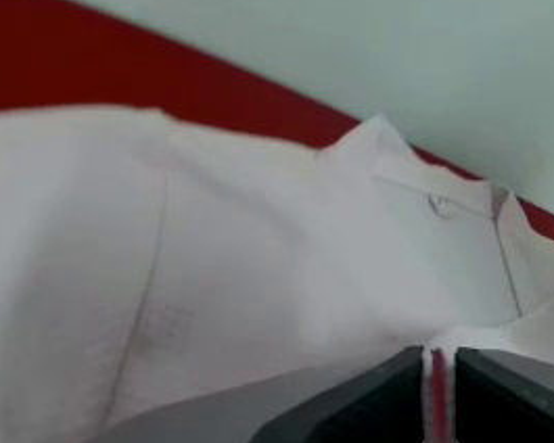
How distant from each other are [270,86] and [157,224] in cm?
18.2

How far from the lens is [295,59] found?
0.847 feet

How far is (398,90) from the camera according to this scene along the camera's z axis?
26.8 centimetres

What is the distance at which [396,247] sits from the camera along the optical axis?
0.177 metres

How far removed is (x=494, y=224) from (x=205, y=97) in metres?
0.277

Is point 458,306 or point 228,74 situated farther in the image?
point 228,74

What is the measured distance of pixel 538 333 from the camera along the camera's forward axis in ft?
0.542

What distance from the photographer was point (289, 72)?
0.267 meters

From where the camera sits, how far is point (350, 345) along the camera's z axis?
12.9cm

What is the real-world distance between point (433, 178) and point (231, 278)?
0.211 metres

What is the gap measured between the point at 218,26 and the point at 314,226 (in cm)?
18.8

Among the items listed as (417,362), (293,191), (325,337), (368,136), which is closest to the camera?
(417,362)

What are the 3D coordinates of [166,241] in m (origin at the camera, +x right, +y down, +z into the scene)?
(-0.041, 0.007, 0.127)

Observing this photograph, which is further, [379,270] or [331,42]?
[331,42]

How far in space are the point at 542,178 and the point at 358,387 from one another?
0.436 meters

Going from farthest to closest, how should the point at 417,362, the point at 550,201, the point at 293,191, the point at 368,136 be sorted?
the point at 550,201, the point at 368,136, the point at 293,191, the point at 417,362

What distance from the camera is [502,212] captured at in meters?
0.264

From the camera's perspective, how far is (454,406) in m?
0.087

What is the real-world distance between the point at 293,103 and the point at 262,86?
29 millimetres

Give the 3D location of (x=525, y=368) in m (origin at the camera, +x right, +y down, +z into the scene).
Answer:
(0.067, 0.047, 0.068)

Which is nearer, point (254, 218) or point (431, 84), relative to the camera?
point (254, 218)

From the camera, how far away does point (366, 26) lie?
229 millimetres

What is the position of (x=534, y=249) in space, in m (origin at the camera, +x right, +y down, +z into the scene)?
(0.250, 0.035, 0.245)
